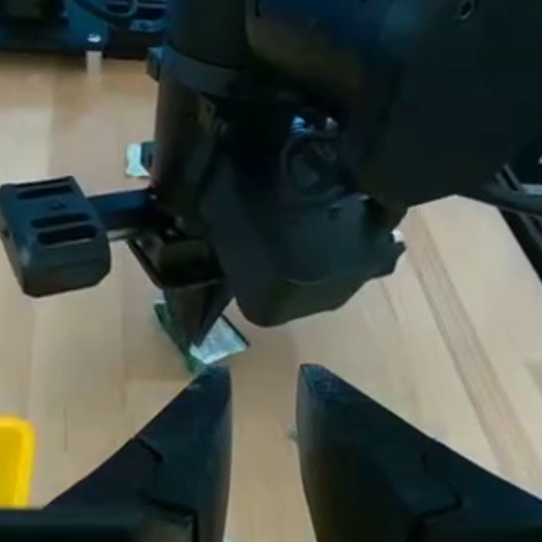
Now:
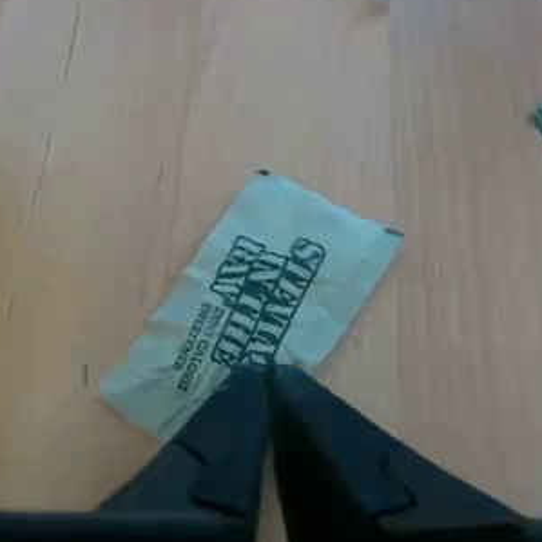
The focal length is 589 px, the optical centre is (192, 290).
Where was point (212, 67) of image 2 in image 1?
hidden
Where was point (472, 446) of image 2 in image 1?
out of view
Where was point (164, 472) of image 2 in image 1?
on the gripper
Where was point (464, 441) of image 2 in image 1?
out of view
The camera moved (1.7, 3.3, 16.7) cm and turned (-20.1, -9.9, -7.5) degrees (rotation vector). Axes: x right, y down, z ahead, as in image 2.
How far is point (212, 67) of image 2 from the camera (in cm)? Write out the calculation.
Same point in image 1: hidden, so can't triangulate
Depth by eye ≈ 14.0 cm
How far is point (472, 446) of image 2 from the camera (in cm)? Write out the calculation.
Same point in image 1: out of view, so can't triangulate
Depth by eye ≈ 11.2 cm
